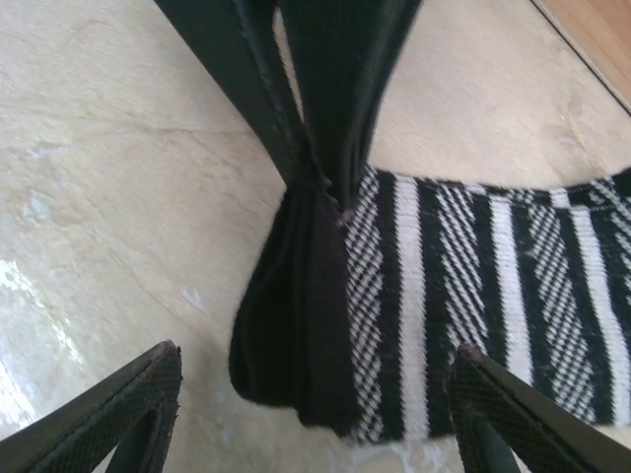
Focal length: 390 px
The photo places the striped sock at (444, 266) at a depth of 13.5 centimetres.
From the lens, the surface at (252, 246) is about 12.8 centimetres away.
Checking the surface at (105, 335) against the surface at (381, 247), the one with less depth is the surface at (105, 335).
The z-distance from the camera to the surface at (602, 366) is 14.1 centimetres.
From the viewpoint of this photo, the surface at (549, 130) is 18.6 centimetres away.
The distance separating the surface at (125, 377) and the striped sock at (444, 266) is roughly 10.3 centimetres.
The range from the camera to the surface at (125, 377) is 7.5 centimetres.
Going straight from the surface at (589, 192) to the surface at (602, 366) covers 7.0 centimetres.
